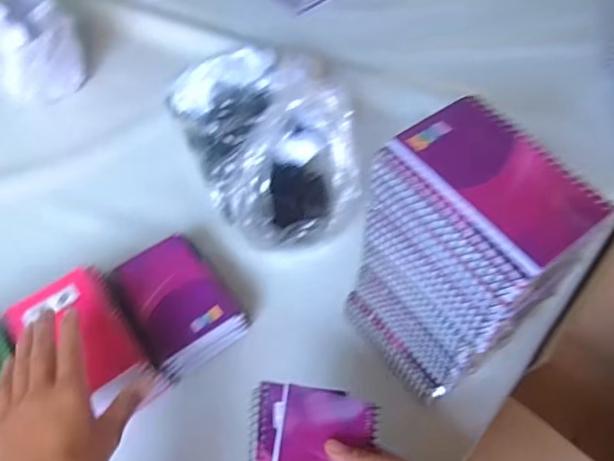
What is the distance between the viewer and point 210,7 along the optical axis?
98.5cm

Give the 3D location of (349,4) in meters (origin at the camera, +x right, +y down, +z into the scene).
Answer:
(0.088, -0.466, 1.048)

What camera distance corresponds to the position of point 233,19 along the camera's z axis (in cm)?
100.2

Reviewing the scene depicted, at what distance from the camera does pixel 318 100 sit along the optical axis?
0.59 meters

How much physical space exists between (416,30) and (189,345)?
2.651 ft

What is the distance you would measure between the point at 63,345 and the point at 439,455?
356mm

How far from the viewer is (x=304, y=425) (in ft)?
1.37

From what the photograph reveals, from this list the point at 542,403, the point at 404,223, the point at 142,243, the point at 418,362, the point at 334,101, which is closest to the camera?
the point at 404,223

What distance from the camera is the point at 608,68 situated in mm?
784

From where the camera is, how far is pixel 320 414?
1.397 ft

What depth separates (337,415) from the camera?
1.408ft

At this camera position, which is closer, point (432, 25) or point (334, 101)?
point (334, 101)

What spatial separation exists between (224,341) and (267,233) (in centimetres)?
12.7

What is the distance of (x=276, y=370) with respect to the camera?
0.56m

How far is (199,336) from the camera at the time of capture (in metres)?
0.53

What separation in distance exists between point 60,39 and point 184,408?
53.9cm

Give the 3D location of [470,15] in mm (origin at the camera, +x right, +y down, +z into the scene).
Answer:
(324, -424, 997)

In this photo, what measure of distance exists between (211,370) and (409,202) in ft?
1.00

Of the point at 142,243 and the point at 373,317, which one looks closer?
the point at 373,317

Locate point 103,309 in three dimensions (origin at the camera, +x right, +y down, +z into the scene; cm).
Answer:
(-20.1, 7.8, 52.3)

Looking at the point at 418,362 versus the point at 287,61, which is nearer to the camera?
the point at 418,362

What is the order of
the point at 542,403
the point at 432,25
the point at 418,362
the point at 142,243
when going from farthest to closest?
the point at 432,25
the point at 542,403
the point at 142,243
the point at 418,362

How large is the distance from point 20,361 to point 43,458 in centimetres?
9.3
